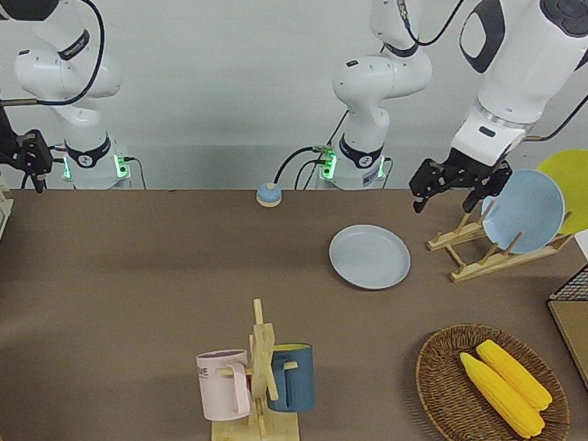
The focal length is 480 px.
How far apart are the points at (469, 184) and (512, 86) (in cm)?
19.7
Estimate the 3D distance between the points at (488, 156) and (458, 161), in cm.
8.8
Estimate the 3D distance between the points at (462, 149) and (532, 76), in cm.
11.4
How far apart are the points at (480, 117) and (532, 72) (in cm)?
8.4
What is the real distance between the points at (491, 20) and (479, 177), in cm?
22.8
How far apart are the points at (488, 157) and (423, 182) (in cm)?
13.0
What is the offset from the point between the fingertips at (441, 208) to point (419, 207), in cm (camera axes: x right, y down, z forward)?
-4.7, 0.1, -2.5
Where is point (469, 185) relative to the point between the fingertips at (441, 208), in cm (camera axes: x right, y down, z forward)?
2.1, -3.0, -6.1
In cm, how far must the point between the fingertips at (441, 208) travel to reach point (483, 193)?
7.1
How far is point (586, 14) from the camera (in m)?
0.558
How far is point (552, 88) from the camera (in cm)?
60.4
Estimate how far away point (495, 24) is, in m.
0.623
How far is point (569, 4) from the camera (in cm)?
56.3
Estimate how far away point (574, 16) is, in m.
0.553
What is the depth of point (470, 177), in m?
0.770
